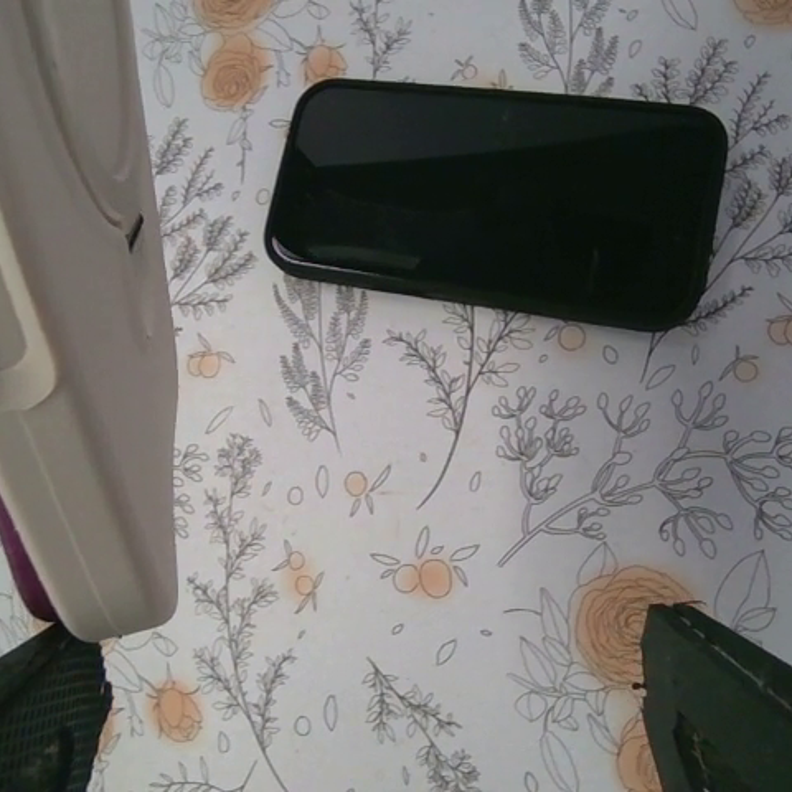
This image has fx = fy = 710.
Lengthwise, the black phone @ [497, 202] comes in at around 6.0 inches.
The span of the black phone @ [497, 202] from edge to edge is 3.0 inches.
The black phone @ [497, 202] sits 9.5 inches from the camera.
